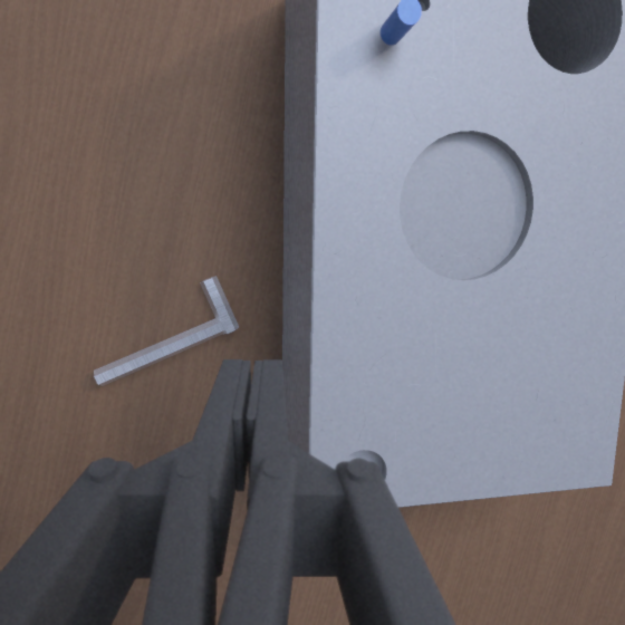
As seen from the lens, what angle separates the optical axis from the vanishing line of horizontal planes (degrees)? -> 76
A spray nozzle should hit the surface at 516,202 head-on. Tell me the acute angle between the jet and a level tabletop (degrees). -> 90
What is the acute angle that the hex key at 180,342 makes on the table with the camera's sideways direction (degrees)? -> 22
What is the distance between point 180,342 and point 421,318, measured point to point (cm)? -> 11.2
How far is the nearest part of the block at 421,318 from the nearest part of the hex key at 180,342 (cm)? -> 2.2
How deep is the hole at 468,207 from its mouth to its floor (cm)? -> 0.4
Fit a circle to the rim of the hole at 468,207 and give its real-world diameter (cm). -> 5.2
